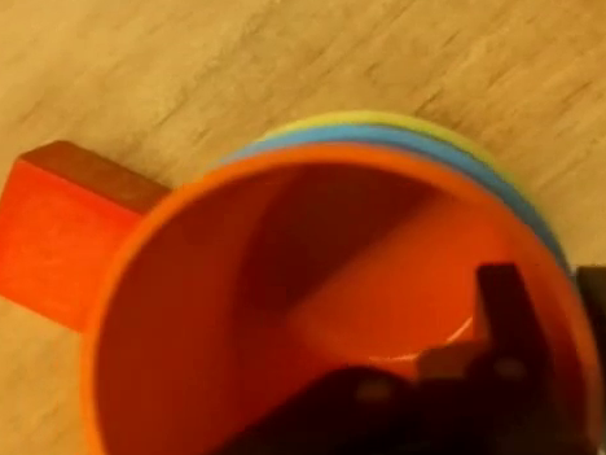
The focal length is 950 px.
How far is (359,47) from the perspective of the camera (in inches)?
9.83

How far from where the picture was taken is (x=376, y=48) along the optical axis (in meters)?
0.249

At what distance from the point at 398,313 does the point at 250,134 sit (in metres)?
0.067

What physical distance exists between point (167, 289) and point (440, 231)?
6.7cm

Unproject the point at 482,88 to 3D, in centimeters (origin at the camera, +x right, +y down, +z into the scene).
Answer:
(4.7, -3.7, 24.7)

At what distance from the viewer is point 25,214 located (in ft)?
0.799

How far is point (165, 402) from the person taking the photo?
0.187 metres

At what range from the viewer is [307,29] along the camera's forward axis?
0.251 metres

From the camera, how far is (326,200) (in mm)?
217

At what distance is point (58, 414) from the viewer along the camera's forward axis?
289 millimetres

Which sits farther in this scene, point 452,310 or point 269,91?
point 269,91

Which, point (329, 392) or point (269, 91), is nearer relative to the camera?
point (329, 392)

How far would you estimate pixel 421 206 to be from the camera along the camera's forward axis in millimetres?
214

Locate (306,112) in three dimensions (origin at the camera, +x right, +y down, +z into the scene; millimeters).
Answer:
(1, -31, 256)

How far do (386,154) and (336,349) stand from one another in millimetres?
89

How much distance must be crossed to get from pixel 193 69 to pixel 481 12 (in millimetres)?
78

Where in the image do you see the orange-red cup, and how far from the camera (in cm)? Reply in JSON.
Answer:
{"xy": [175, 357], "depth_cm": 19.3}
